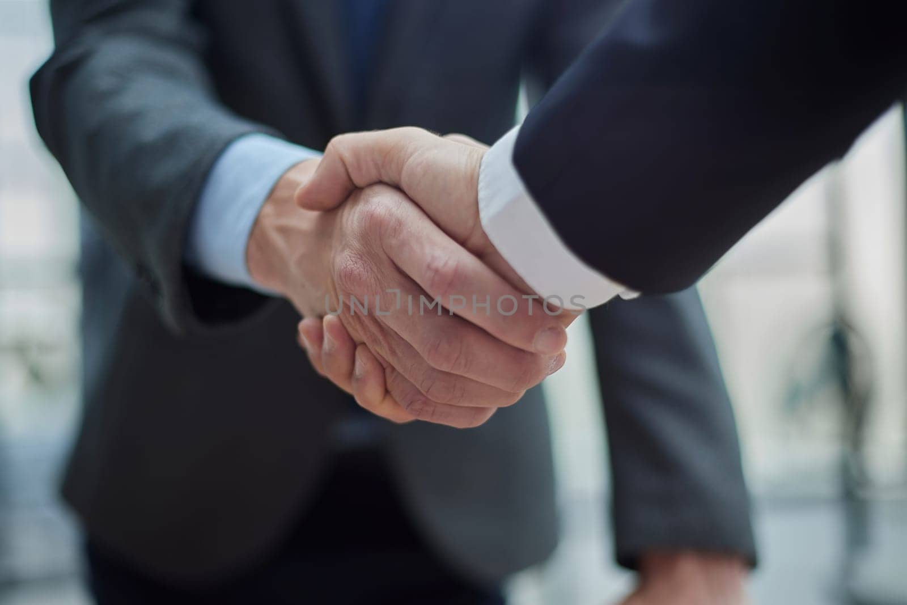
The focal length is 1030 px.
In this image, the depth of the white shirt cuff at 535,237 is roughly 47.4cm.
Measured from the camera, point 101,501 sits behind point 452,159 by 25.7cm.
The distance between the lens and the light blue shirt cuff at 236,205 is 57.6cm.
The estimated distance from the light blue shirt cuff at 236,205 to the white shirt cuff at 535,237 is 19.1cm.
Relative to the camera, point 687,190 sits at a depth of 44.3cm.
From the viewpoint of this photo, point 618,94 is 44.6cm away.
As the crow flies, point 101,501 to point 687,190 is 51.4cm.
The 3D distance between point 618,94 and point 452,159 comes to 9.1cm.
